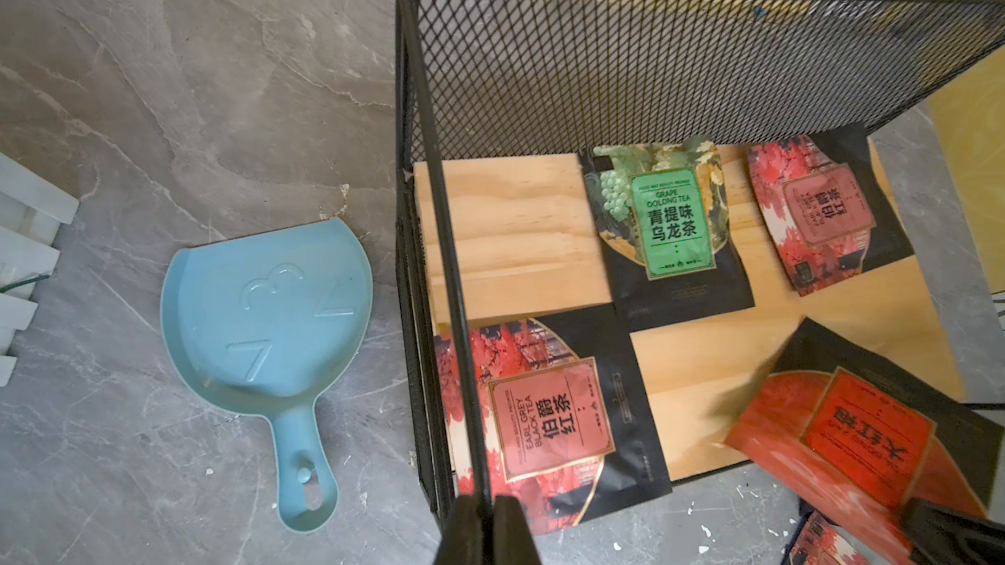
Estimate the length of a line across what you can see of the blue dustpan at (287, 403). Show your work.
Physical size ≈ 20.5 cm
Edge pixels: (253, 236), (313, 530)
Size in the image = √((313 − 253)² + (530 − 236)²) = 300 px
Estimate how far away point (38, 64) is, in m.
0.317
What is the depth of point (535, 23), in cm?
13.2
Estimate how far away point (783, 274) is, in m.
0.201
